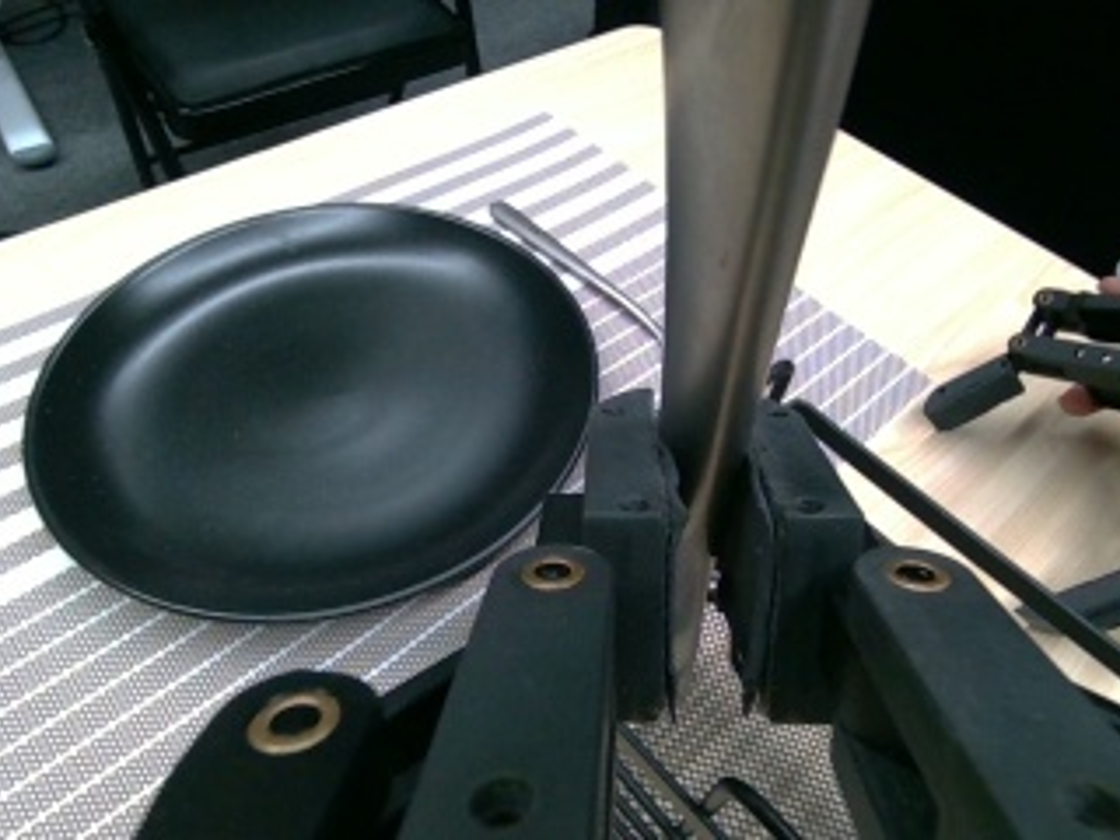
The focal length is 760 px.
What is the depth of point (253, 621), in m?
0.23
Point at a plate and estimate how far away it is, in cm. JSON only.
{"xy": [306, 386], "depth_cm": 31.2}
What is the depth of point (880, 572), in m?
0.07
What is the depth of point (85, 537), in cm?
24.7
